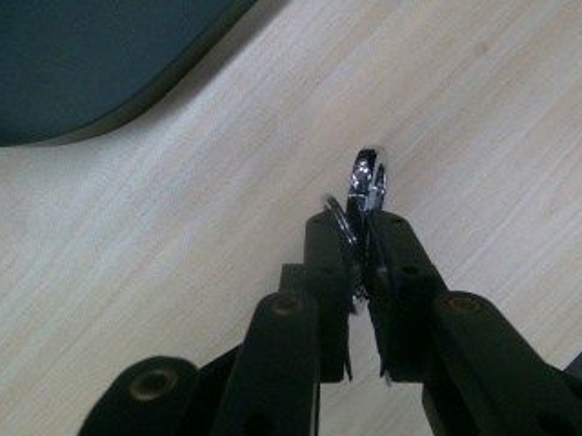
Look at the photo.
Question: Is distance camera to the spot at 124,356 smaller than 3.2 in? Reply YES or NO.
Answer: NO.

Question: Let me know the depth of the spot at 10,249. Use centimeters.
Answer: ~16.1 cm.

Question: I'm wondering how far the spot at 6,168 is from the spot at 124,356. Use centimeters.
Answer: ~8.9 cm.

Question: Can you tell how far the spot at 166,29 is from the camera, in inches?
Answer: ~5.9 in.

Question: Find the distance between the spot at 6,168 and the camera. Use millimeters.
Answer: ~156 mm.

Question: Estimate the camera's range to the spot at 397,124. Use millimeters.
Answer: ~167 mm.

